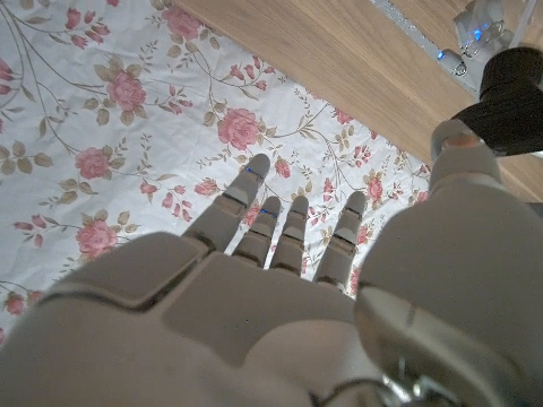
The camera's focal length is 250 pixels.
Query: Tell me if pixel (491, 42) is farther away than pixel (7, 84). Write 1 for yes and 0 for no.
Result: 0
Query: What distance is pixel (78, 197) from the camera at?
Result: roughly 466 millimetres
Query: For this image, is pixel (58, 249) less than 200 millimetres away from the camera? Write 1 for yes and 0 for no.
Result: 0
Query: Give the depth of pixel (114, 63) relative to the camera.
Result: roughly 475 millimetres
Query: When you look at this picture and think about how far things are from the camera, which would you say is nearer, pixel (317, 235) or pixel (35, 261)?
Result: pixel (35, 261)
